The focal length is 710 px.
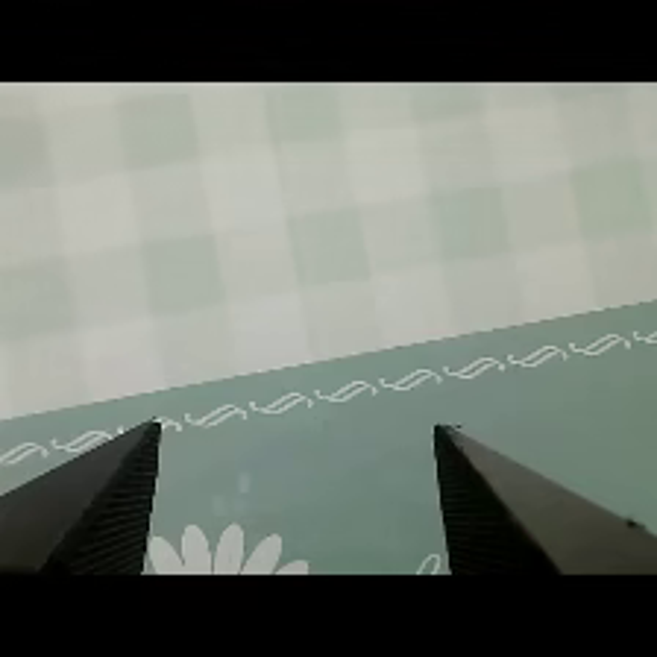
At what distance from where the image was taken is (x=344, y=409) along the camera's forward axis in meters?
0.370

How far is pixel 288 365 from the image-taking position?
1.214 feet

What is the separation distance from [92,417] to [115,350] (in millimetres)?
37

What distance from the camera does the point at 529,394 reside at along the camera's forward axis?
37.4cm

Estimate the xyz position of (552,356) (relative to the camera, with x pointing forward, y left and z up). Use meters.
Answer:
(0.375, -0.131, -0.009)

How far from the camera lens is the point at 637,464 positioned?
1.226 ft

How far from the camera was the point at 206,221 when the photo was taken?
372 millimetres

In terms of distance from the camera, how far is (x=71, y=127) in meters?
0.371

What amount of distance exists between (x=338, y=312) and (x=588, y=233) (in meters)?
0.142

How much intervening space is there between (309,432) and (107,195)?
0.164 metres

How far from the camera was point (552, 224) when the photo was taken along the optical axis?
0.379 meters

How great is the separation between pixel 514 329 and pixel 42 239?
0.253 metres

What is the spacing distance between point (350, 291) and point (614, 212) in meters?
0.150

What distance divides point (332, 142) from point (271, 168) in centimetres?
3.6

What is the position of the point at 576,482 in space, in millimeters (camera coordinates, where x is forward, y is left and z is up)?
(371, -142, -75)

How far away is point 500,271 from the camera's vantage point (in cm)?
37.7

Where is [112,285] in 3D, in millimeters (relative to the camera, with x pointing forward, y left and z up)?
(368, 101, 28)

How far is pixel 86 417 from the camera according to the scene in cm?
36.4
